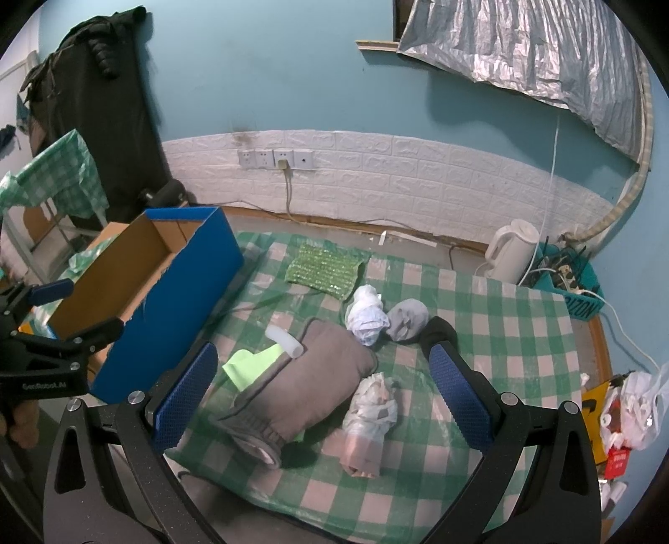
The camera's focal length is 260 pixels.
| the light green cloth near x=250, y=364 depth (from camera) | 12.2in |
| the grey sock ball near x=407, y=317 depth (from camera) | 11.9in |
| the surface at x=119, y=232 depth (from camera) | 21.7in |
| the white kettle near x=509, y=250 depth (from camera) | 27.1in |
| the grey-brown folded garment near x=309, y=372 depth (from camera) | 10.7in |
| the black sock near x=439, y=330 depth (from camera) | 11.6in |
